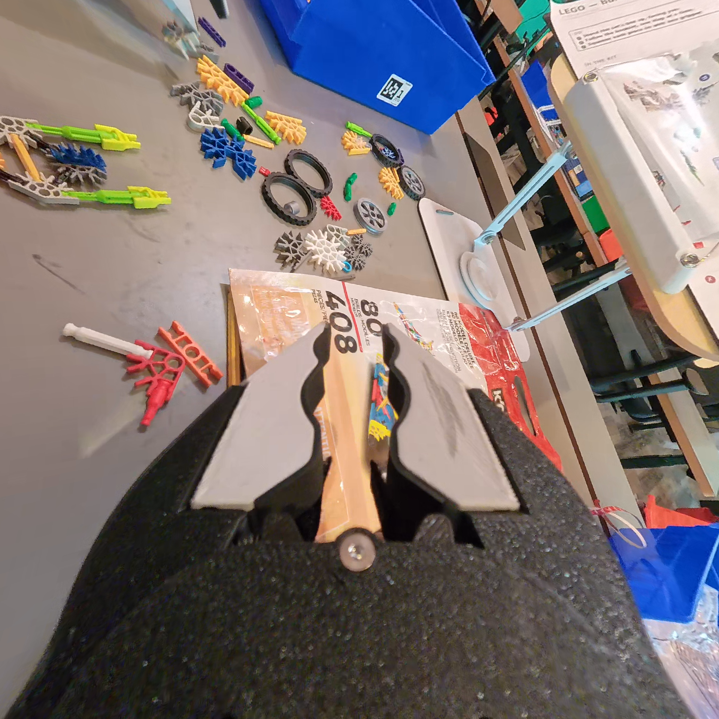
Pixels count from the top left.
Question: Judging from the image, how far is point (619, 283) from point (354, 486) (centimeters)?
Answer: Approximately 148.3 centimetres.

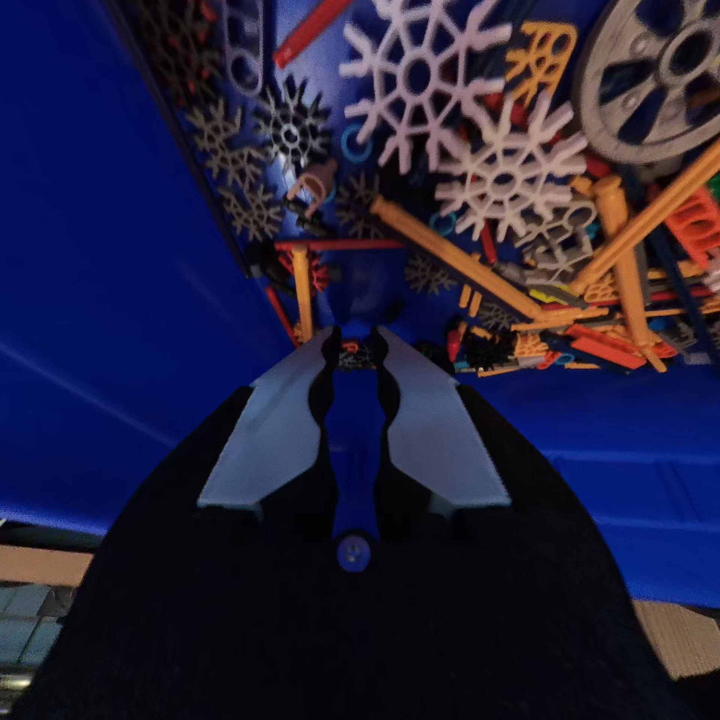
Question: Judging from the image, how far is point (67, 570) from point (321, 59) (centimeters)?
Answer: Approximately 52.7 centimetres.

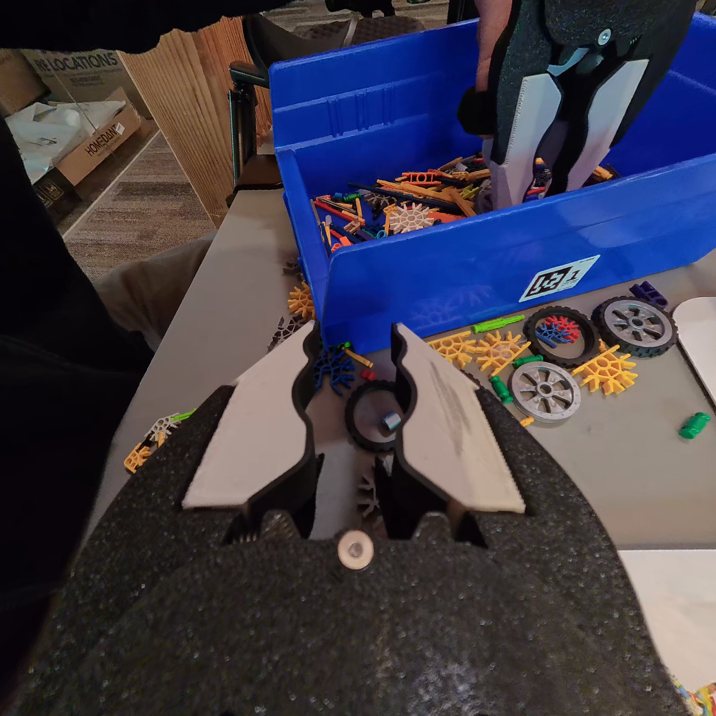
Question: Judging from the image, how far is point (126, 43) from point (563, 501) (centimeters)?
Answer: Approximately 40.7 centimetres.

